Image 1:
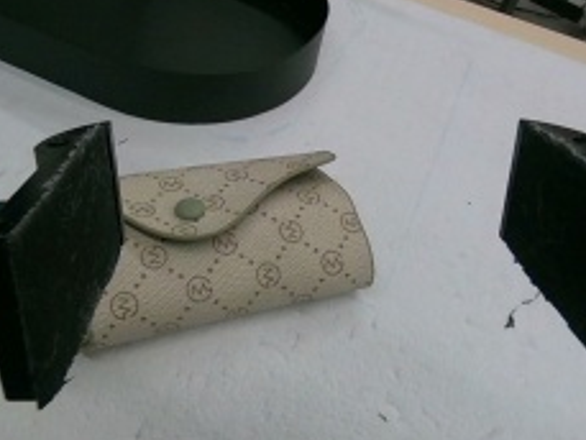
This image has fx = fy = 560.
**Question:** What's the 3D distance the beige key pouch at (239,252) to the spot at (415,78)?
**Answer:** 7.3 inches.

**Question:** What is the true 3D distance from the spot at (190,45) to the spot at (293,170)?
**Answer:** 5.5 inches.

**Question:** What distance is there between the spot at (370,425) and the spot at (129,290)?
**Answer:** 3.5 inches.

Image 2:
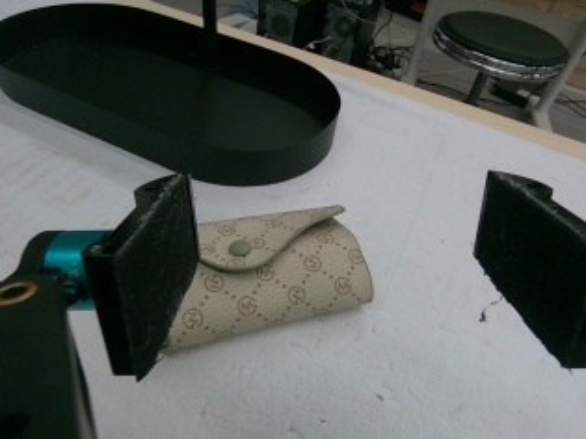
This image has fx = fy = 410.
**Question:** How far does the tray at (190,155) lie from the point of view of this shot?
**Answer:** 10.2 inches.

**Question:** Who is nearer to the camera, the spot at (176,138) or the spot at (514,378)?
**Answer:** The spot at (514,378).

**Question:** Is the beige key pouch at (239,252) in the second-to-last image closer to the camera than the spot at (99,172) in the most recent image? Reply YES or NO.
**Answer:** YES.

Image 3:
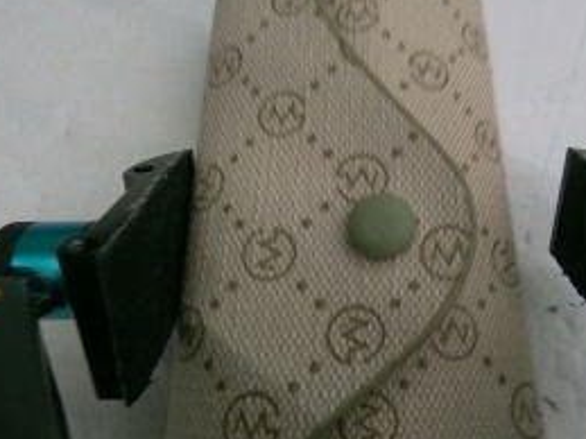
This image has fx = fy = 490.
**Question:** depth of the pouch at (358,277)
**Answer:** 3.2 inches.

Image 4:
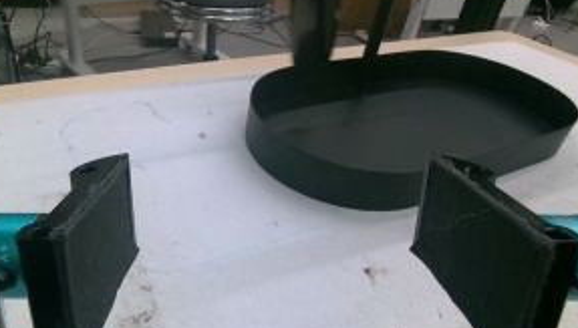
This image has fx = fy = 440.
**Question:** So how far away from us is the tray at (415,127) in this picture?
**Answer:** 15.0 inches.

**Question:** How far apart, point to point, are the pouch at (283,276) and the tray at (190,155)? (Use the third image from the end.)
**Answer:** 4.5 inches.

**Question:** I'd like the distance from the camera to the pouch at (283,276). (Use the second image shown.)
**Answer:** 7.6 inches.

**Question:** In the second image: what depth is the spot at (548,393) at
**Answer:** 7.5 inches.

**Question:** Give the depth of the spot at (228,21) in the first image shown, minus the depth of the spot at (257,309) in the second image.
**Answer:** 5.6 inches.

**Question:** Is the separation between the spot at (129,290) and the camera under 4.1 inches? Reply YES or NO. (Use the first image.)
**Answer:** NO.

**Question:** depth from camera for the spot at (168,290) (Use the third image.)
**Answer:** 3.3 inches.

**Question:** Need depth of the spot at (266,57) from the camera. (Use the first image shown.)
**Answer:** 12.2 inches.

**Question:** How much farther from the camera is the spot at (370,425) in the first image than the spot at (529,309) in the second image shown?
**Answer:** 3.8 inches.

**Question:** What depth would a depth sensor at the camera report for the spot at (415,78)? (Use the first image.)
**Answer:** 12.7 inches.

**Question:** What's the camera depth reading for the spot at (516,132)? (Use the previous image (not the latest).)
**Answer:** 4.5 inches.

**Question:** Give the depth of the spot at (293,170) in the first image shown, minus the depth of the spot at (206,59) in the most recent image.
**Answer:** -41.7 inches.

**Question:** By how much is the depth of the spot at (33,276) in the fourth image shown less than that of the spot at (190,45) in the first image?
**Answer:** 9.5 inches.

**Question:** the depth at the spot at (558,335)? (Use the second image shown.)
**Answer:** 3.1 inches.

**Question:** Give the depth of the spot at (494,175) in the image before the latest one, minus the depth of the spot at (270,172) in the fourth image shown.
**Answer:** -7.9 inches.

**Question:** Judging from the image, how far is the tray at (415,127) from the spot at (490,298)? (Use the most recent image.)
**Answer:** 12.1 inches.

